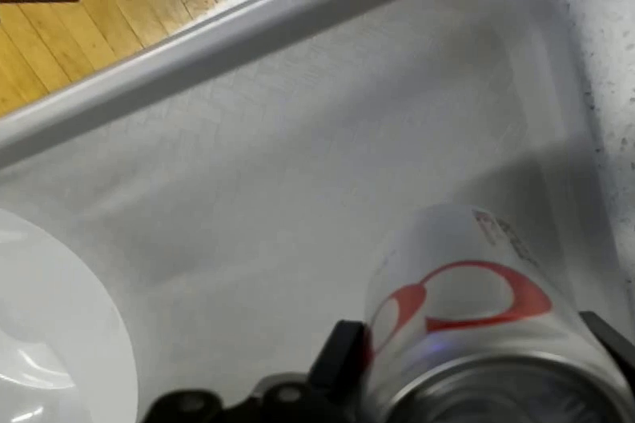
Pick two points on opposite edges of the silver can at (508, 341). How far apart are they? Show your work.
Actual span ≈ 5.4 cm
Edge pixels: (368, 341), (599, 341)
Span in the image = 599 − 368 = 231 px
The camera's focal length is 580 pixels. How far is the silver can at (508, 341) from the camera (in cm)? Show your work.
Distance from the camera = focal length × actual span ÷ span in the image = 580 × 5.4 ÷ 231 = 13.6 cm
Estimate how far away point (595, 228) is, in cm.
26.1
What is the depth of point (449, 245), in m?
0.167
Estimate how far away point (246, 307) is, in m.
0.308
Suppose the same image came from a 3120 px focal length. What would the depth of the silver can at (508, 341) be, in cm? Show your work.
Distance from the camera = focal length × actual span ÷ span in the image = 3120 × 5.4 ÷ 231 = 72.9 cm
